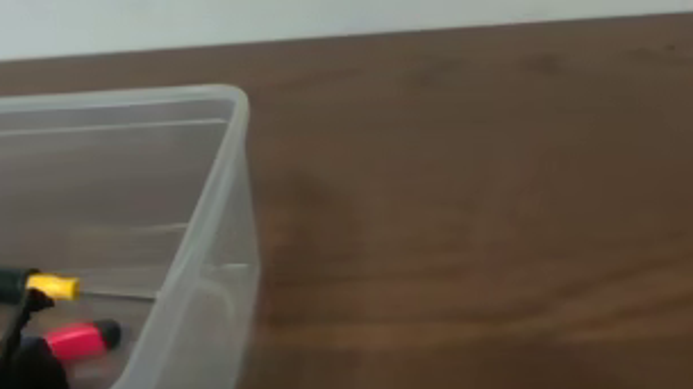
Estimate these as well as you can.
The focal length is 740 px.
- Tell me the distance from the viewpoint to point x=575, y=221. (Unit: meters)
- That's 0.384 m.
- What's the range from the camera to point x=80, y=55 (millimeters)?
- Somewhere near 644 mm.
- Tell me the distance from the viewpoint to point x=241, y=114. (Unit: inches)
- I'd estimate 12.5 in.
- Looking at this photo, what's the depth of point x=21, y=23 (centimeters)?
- 63.5 cm.
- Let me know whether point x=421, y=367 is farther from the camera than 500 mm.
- no
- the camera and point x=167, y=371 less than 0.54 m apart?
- yes
